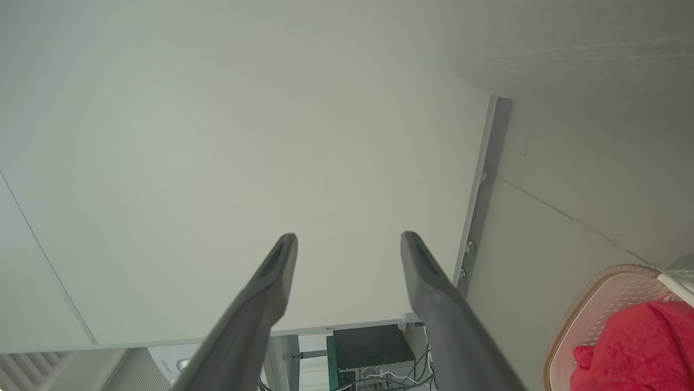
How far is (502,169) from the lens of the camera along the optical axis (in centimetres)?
73.9

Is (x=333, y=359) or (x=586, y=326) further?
(x=333, y=359)

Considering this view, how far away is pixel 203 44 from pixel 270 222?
0.42 meters

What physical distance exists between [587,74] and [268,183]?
0.62 m

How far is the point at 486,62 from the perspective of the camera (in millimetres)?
259

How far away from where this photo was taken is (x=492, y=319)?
0.82 metres

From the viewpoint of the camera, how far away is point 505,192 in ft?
2.41

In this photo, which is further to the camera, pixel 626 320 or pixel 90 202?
pixel 90 202

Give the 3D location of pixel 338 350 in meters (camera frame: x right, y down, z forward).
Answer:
(-0.058, 0.832, 1.666)

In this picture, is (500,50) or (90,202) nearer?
(500,50)

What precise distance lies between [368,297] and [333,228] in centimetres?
28.7

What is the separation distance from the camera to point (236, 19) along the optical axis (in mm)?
525

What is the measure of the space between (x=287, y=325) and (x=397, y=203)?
542 millimetres

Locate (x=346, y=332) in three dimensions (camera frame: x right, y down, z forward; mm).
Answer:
(-7, 792, 1837)

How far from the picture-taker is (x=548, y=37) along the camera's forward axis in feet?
0.58

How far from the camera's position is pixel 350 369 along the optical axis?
1.51 meters

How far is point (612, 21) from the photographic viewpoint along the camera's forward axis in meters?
0.13
